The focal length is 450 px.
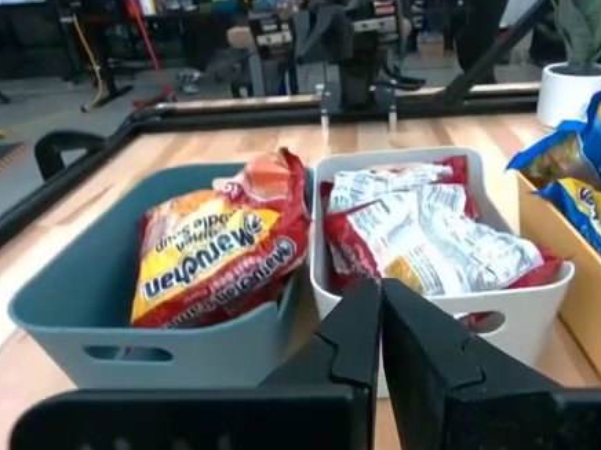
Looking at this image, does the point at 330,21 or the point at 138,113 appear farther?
the point at 138,113

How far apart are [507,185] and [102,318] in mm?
409

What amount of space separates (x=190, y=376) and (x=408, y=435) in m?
0.18

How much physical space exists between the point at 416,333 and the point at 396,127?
62.7cm

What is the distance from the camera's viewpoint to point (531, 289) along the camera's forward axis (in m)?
0.21

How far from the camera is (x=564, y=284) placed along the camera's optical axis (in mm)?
212

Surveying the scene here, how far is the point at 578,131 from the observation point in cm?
28.4

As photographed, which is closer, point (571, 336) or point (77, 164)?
point (571, 336)

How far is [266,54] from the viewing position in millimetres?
552

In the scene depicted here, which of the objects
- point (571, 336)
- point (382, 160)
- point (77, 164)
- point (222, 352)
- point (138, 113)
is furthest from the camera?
point (138, 113)

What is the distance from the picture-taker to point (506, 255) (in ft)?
0.82

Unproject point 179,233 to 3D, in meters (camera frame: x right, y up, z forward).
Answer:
(-0.075, -0.005, 0.286)

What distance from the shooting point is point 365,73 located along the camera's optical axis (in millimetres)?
667

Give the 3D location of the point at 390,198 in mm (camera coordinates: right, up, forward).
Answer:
(63, 18, 309)

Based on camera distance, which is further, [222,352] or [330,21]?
[330,21]

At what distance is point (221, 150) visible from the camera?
2.139ft

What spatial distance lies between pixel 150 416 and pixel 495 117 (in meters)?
0.72

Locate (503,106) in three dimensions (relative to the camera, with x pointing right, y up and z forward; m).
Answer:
(0.317, 0.185, 0.671)

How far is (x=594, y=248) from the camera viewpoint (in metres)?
0.24

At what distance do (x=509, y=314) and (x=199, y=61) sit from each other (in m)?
3.75

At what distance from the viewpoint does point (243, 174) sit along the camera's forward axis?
30.6cm

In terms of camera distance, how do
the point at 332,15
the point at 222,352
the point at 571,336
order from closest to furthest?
the point at 222,352
the point at 571,336
the point at 332,15

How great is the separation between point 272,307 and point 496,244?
137 millimetres
